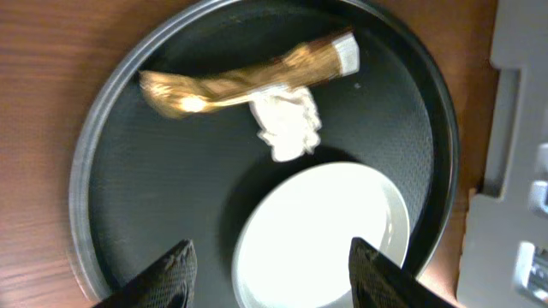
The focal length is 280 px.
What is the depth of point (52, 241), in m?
0.206
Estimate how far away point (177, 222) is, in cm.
22.9
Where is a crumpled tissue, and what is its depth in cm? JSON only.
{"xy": [287, 128], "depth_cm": 21.7}
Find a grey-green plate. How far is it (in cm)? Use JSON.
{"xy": [317, 231], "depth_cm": 27.3}
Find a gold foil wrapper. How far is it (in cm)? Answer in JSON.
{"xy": [247, 77], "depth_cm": 20.6}
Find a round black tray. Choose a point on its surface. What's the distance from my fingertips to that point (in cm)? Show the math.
Where the fingertips would meet: pixel (272, 253), depth ≈ 9.5 cm
Round black tray: pixel (128, 172), depth ≈ 20.9 cm
Ahead = object depth − fingertip depth = 20.9 − 9.5 = 11.4 cm
Right of the fingertips ≈ -11.0 cm
Down from the fingertips ≈ -2.0 cm
Distance = √(ahead² + right² + down²) = √(11.4² + (-11.0)² + (-2.0)²) = 16.0 cm
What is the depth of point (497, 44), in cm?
30.0
